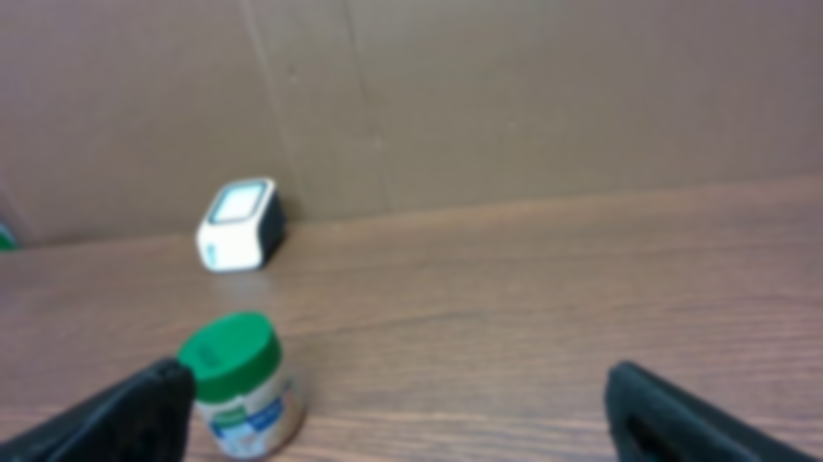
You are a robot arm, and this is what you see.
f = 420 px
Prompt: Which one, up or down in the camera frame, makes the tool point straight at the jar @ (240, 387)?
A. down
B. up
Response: A. down

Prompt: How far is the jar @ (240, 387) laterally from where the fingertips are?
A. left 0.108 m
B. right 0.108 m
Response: A. left 0.108 m

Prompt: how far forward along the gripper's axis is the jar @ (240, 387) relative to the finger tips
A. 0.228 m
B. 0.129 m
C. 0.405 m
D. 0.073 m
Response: B. 0.129 m

